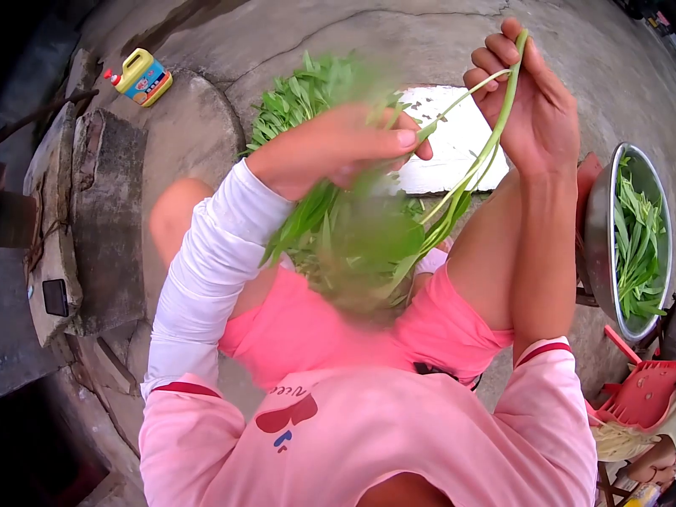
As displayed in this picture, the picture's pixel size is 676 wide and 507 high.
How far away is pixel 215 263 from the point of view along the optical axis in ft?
0.648

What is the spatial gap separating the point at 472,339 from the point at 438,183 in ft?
1.358

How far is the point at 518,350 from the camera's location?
0.250 m

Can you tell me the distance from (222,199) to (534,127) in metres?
0.248

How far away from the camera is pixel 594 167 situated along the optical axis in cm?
31.6

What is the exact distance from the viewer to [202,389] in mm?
185

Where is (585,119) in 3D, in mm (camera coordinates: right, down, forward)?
(887, -503, 509)

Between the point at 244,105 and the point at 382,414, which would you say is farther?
the point at 244,105

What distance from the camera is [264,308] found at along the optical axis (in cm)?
31.6

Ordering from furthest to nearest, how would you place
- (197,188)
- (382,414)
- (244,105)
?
1. (244,105)
2. (197,188)
3. (382,414)

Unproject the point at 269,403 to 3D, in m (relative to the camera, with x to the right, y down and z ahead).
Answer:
(-0.083, 0.172, 0.256)

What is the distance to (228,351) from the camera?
0.313m

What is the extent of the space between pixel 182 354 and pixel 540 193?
1.142 feet

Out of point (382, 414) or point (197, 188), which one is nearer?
point (382, 414)

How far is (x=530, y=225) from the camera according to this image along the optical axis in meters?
0.188

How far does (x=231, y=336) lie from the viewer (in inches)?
11.87

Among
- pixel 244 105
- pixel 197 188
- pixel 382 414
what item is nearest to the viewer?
pixel 382 414

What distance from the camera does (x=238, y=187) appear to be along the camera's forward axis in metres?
0.178

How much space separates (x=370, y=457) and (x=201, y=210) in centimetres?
24.2

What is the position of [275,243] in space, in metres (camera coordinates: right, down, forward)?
(-0.055, -0.009, 0.220)

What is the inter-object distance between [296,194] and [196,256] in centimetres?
9.9

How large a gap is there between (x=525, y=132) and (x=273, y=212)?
0.711ft
